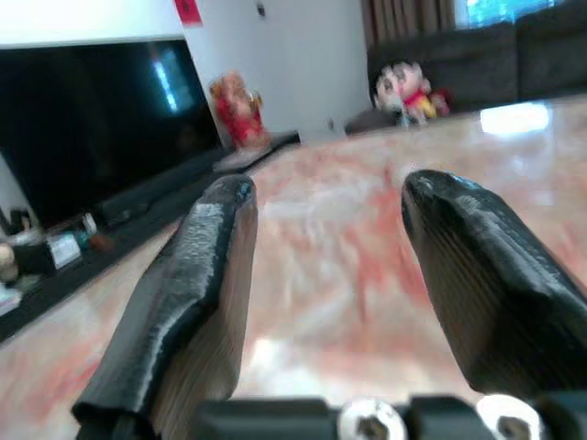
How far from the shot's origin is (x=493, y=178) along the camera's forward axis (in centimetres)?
44.9

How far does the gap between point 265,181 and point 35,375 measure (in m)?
0.477

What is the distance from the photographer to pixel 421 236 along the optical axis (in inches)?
3.35

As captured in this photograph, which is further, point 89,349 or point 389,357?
point 89,349

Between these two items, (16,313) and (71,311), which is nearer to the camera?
(71,311)

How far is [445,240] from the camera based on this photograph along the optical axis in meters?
0.072

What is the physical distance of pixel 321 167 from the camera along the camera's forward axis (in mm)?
704

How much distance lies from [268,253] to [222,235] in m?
0.364

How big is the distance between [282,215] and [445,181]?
445mm

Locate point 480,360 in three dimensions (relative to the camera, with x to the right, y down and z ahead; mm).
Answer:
(34, 26, 67)

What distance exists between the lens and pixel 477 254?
6.2cm

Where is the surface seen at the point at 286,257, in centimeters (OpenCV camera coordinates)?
(-0.4, 4.6, 40.5)

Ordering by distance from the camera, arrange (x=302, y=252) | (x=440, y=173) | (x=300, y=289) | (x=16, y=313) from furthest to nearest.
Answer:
(x=16, y=313), (x=302, y=252), (x=300, y=289), (x=440, y=173)

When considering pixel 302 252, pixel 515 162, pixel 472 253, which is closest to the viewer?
pixel 472 253

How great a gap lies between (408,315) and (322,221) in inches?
8.37

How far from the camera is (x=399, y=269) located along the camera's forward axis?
1.074 feet

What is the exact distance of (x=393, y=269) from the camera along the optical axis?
1.078 feet

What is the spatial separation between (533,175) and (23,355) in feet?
1.899

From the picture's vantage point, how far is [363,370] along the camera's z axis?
0.236 metres

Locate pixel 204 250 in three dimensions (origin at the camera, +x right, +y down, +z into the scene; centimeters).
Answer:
(-1.4, 0.6, 6.1)

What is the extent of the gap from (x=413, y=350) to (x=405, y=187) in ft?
0.603

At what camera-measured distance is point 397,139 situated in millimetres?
748

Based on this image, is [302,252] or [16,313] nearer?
[302,252]
